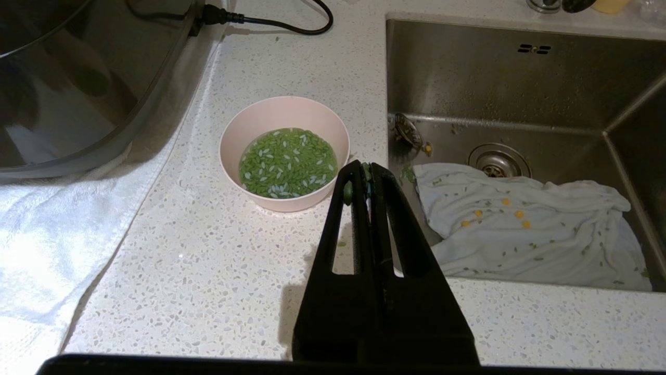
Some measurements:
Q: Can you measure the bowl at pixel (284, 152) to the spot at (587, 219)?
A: Around 0.539 m
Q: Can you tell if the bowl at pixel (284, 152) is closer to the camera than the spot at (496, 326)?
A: Nope
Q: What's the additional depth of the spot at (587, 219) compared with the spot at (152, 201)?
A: Around 0.219 m
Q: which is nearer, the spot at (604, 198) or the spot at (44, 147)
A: The spot at (44, 147)
